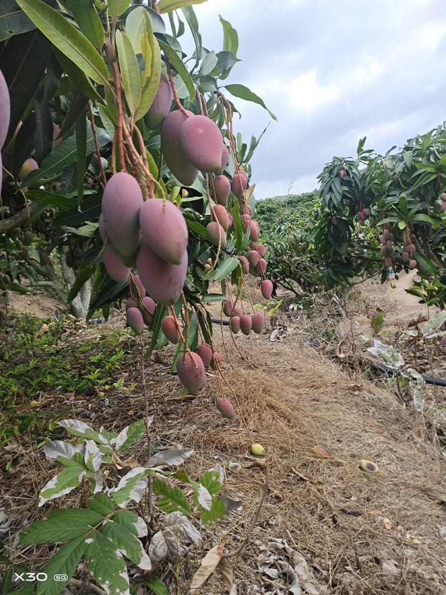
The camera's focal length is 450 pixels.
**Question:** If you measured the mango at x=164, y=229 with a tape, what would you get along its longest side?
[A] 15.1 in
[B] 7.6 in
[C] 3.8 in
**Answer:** C

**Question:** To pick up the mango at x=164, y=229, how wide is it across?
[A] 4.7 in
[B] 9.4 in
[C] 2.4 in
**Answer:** C

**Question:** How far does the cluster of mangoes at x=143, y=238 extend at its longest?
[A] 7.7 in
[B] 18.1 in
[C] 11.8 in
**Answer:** A

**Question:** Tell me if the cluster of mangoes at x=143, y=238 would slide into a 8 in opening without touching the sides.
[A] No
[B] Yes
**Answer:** B

